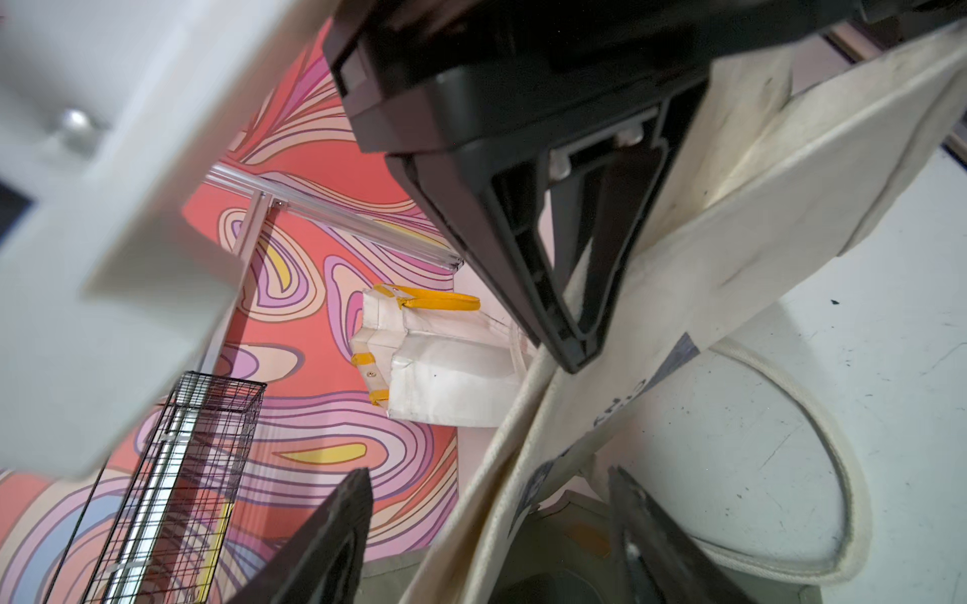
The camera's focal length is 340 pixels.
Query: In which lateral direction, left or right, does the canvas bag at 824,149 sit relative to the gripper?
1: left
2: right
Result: 2
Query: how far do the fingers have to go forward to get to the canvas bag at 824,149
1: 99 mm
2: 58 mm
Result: 2
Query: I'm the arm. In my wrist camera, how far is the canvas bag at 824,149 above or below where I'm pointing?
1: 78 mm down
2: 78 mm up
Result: 2
